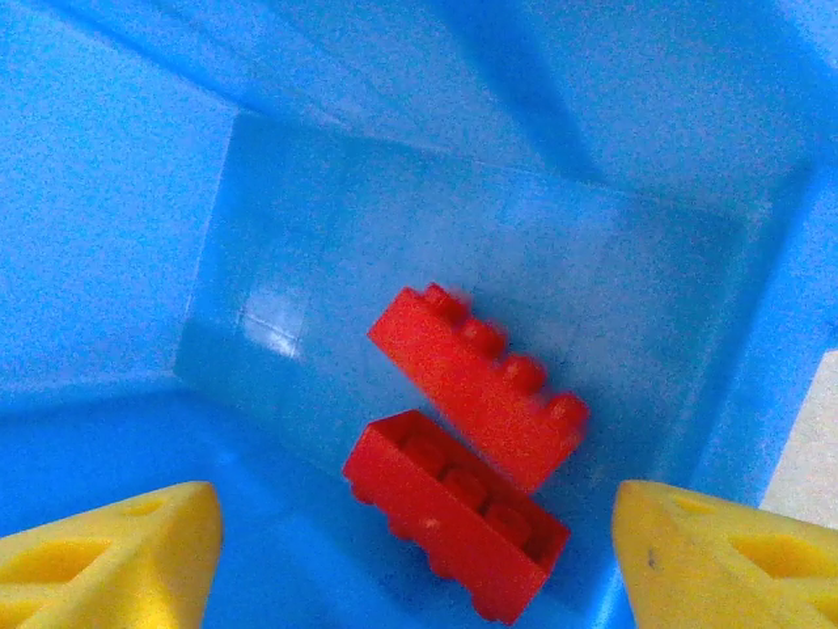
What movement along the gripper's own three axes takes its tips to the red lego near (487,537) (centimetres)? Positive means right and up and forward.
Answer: [1.9, -3.9, 2.7]
